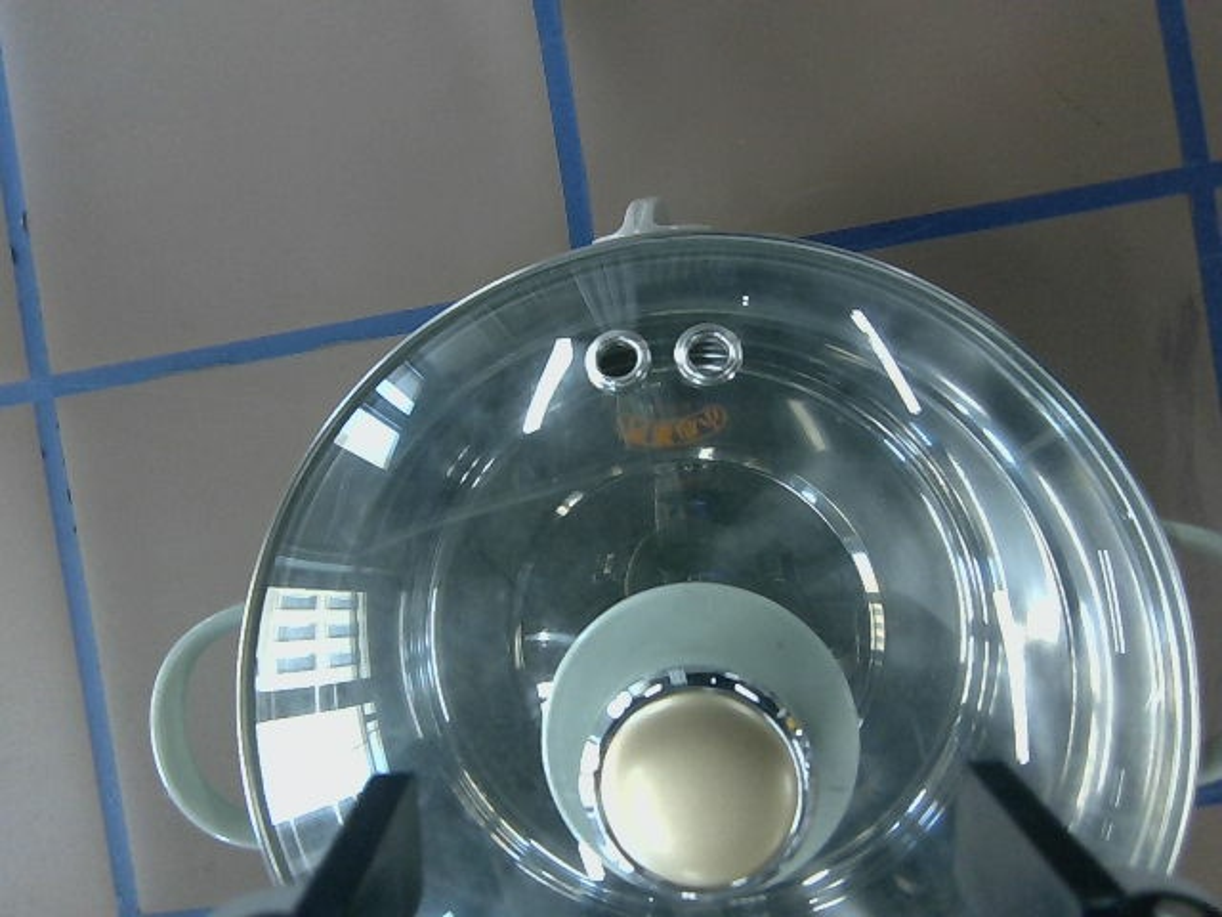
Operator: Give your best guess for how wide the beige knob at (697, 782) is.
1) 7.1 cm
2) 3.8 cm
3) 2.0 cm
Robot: 2
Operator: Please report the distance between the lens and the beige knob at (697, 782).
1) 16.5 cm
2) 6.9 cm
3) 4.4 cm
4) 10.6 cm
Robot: 1
